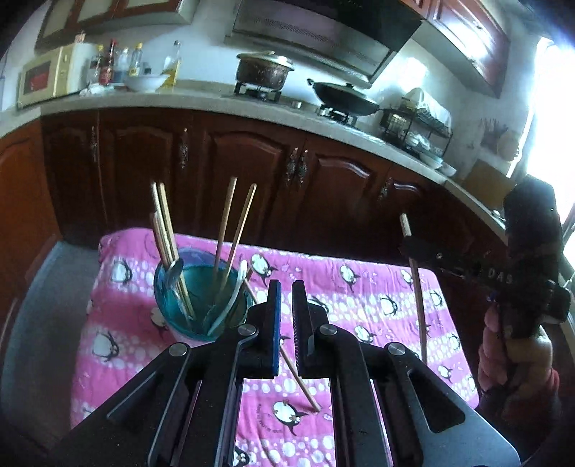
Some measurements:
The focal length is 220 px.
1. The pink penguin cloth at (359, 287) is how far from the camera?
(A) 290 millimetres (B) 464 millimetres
(B) 464 millimetres
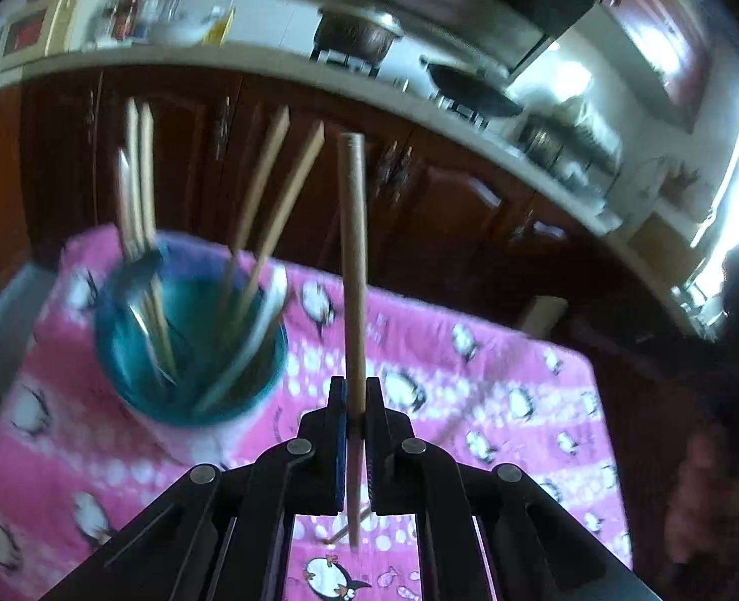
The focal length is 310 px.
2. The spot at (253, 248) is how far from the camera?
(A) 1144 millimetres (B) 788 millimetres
(B) 788 millimetres
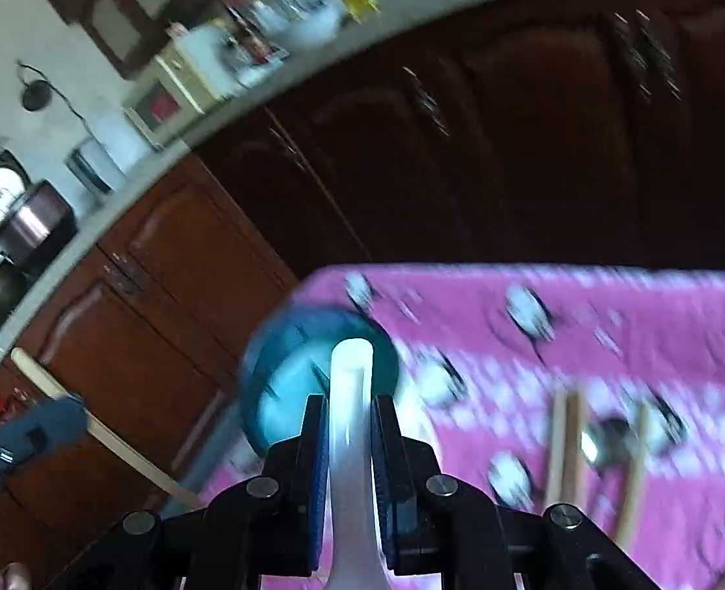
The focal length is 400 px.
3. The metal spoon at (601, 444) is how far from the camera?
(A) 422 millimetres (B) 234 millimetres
(B) 234 millimetres
